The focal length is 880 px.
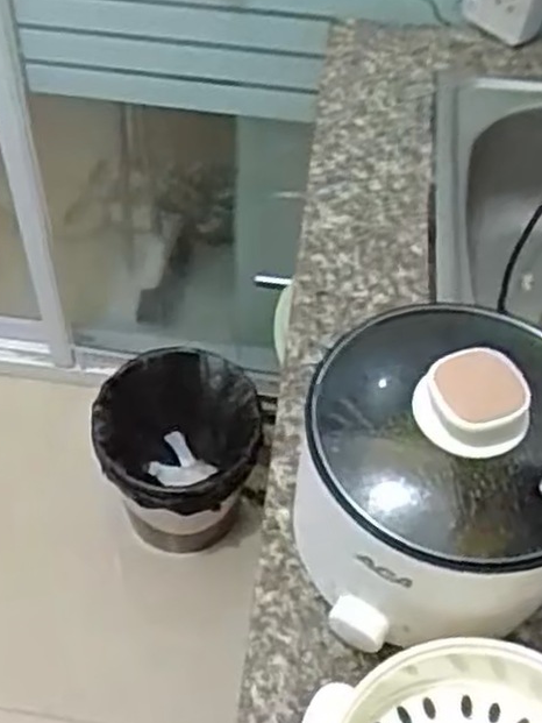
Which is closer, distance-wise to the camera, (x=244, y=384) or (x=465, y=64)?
(x=465, y=64)

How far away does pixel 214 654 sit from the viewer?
1304 mm

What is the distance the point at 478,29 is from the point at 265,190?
0.461 metres

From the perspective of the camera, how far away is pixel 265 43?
1.034 meters

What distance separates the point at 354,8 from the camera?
1.001 metres

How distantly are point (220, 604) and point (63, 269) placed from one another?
86.6cm

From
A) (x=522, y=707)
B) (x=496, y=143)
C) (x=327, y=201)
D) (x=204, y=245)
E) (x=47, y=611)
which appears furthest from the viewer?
(x=204, y=245)

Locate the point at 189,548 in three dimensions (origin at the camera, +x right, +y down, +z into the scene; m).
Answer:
(-0.134, 0.305, 1.420)

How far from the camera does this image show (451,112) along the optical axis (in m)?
0.860

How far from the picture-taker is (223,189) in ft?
5.784

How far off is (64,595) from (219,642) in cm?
28.8

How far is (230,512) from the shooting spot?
1.395 meters

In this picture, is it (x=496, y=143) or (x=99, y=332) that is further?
(x=99, y=332)

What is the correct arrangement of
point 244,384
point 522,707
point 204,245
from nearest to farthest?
1. point 522,707
2. point 244,384
3. point 204,245

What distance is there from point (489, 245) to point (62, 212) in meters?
1.108

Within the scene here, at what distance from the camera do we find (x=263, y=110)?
1102mm

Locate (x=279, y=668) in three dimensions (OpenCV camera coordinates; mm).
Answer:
(5, 186, 530)

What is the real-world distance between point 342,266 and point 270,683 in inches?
13.75

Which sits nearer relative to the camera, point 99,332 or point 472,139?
point 472,139

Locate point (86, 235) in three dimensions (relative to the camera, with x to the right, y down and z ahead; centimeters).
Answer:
(-38.9, -26.4, 184.3)

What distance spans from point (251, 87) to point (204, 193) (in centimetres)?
70.4

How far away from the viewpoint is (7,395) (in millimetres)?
1576

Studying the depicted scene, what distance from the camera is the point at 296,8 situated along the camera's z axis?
996mm
